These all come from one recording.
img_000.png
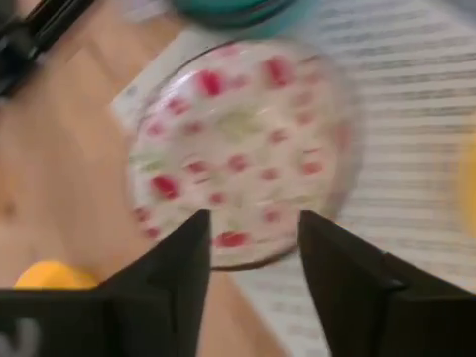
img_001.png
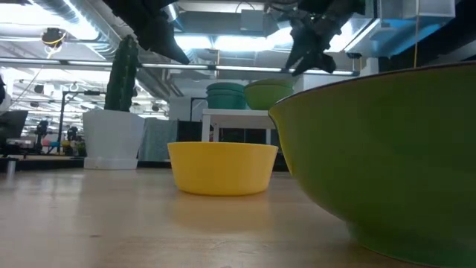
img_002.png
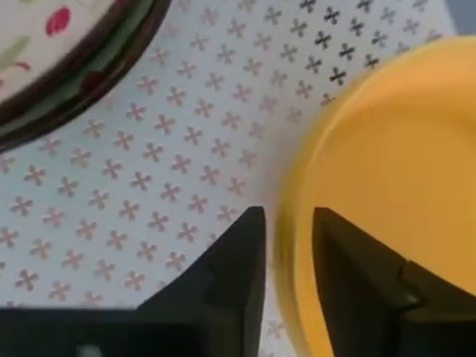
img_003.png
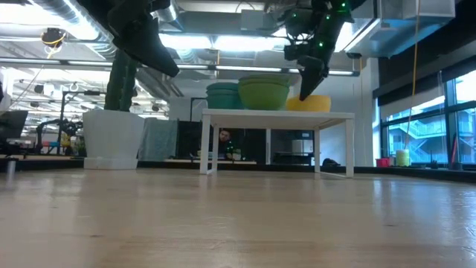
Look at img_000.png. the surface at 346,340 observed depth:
8 cm
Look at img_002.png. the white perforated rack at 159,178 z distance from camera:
14 cm
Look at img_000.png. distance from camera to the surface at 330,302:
8 cm
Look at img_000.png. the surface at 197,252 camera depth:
8 cm
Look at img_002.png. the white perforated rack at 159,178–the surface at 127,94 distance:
3 cm
